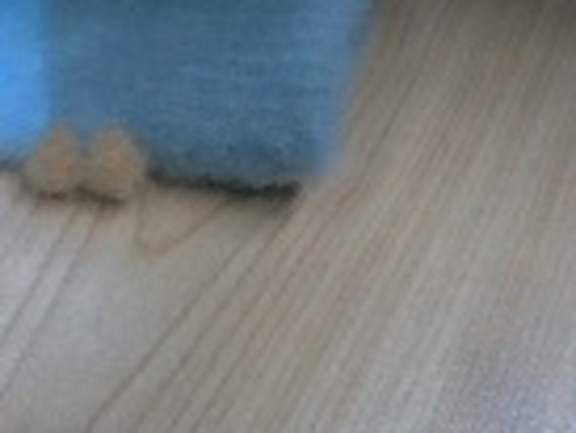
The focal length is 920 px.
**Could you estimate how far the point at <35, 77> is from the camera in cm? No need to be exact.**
14

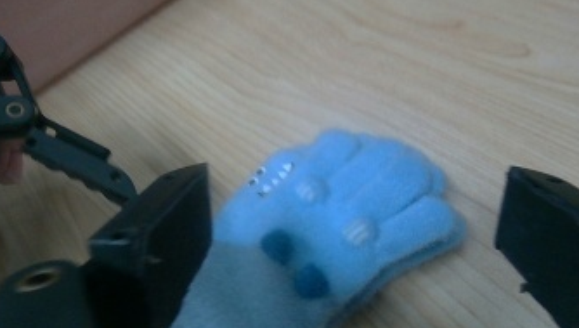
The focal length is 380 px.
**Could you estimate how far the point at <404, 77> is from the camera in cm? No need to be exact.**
21

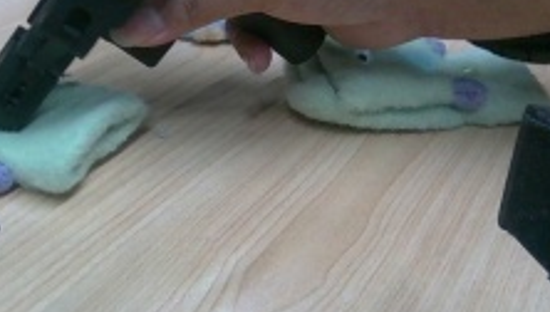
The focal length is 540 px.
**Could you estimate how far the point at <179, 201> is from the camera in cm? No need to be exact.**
21

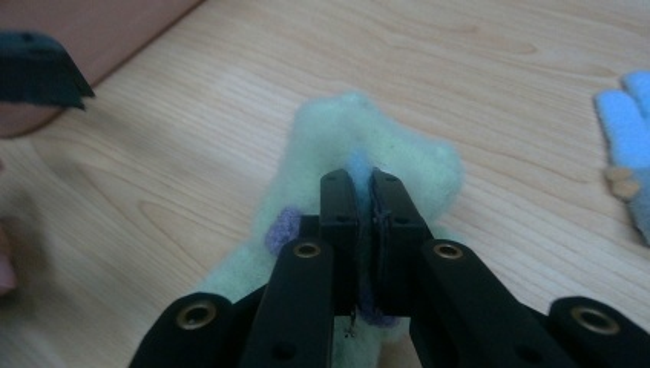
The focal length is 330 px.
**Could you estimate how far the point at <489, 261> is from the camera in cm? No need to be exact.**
16

